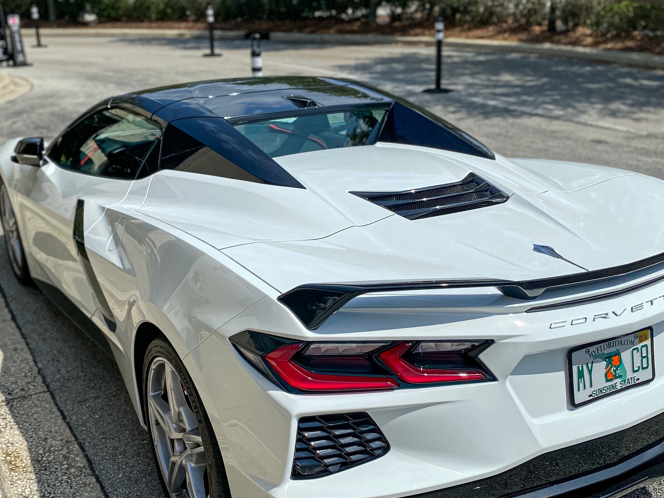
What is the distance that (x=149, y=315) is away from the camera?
304 cm

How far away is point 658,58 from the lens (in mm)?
16532

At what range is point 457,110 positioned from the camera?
1202 cm

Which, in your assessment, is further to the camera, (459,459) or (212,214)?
(212,214)

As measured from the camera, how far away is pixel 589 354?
2.50 meters

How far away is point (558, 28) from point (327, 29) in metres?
7.20

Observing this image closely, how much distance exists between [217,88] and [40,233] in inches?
50.2

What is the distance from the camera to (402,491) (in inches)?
90.9

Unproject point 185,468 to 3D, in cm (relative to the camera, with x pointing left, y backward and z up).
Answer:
(53, -303, -79)

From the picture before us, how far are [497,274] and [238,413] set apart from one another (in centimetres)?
86

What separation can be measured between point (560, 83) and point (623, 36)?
249 inches

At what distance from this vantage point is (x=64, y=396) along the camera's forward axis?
166 inches

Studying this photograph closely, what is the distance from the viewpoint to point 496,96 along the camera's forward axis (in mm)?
13292

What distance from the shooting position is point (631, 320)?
8.26ft

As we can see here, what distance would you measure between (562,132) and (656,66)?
739cm

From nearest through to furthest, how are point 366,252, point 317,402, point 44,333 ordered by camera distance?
1. point 317,402
2. point 366,252
3. point 44,333

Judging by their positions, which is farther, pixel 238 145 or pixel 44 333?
pixel 44 333

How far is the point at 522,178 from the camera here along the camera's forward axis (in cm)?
359

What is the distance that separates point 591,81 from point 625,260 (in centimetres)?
1301

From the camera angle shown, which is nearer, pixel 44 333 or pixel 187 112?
pixel 187 112

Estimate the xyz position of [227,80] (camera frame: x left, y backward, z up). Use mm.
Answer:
(558, -4591, 894)

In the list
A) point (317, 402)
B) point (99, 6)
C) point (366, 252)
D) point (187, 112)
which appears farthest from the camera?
point (99, 6)

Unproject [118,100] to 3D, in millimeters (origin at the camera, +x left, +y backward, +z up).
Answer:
(1106, -4465, 768)
